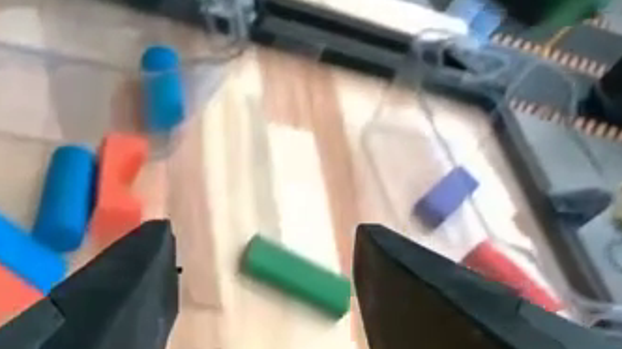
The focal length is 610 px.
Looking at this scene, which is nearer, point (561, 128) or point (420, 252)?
point (420, 252)

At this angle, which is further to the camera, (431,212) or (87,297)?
(431,212)

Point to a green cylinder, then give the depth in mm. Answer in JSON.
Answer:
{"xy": [295, 276], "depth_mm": 401}

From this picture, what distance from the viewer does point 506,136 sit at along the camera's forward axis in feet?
2.174

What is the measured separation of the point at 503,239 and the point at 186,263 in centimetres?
29.7

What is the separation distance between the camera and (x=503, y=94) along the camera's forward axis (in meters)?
0.686

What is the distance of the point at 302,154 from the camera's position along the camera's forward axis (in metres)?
0.504

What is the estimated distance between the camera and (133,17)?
515 mm

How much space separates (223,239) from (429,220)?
7.47 inches

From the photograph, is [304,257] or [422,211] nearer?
[304,257]

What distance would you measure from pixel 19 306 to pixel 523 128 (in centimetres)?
53.7

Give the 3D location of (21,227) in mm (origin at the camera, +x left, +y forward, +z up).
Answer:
(171, 339, -32)

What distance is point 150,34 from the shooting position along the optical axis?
20.20 inches

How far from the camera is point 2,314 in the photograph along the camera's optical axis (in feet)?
0.954

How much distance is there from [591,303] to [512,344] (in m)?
0.525

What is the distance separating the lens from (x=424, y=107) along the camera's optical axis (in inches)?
25.06

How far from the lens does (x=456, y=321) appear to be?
0.073 m

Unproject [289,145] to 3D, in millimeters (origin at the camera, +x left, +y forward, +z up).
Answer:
(20, 505, 24)
